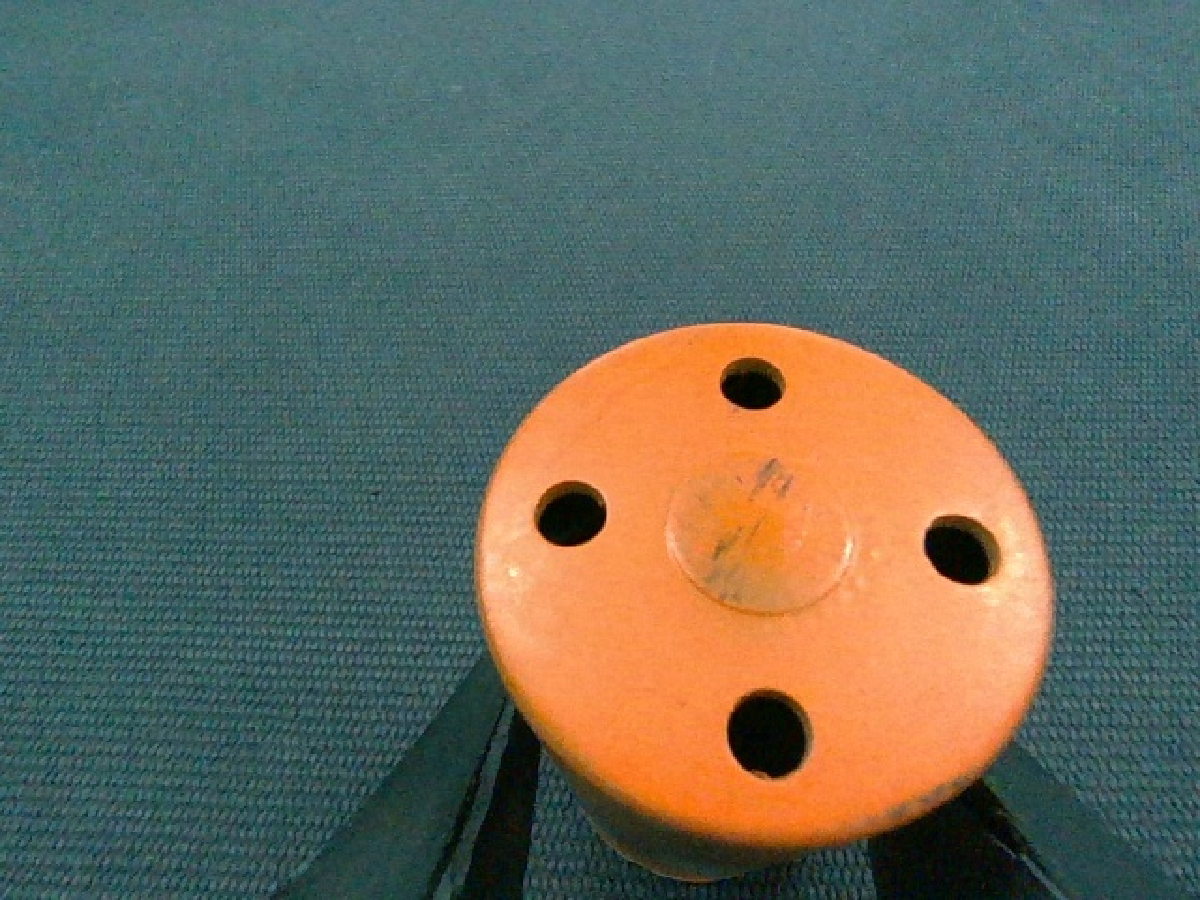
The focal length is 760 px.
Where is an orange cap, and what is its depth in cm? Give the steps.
Position in the image: (764, 567)
Opposite edges: (641, 340), (886, 829)
Size in the image = sqrt((886 - 641)^2 + (829 - 340)^2) = 547 px
Actual size: about 4.7 cm
Distance from the camera = focal length * actual size / size in the image = 760 * 4.7 / 547 = 6.5 cm
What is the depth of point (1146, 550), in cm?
14.6
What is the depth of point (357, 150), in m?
0.234
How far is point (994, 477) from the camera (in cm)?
6.8
